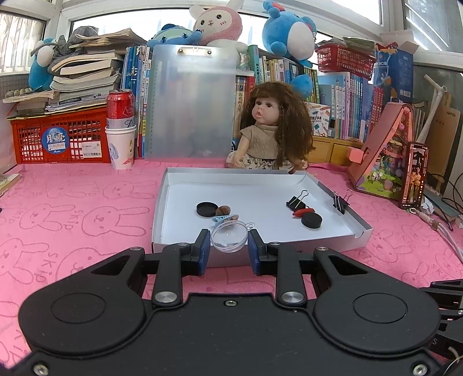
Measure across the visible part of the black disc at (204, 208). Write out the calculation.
Physical size ≈ 3.0 cm
Edge pixels: (196, 207), (215, 211)
Apparent size = √((215 - 196)² + (211 - 207)²) = 19 px
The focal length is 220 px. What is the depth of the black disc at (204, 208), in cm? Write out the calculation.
Depth = focal length · physical size / apparent size = 220 · 3.0 / 19 = 34.7 cm
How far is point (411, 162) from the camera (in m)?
0.385
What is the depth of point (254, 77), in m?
0.521
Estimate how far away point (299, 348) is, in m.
0.039
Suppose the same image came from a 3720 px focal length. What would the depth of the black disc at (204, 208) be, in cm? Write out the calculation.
Depth = focal length · physical size / apparent size = 3720 · 3.0 / 19 = 587.4 cm
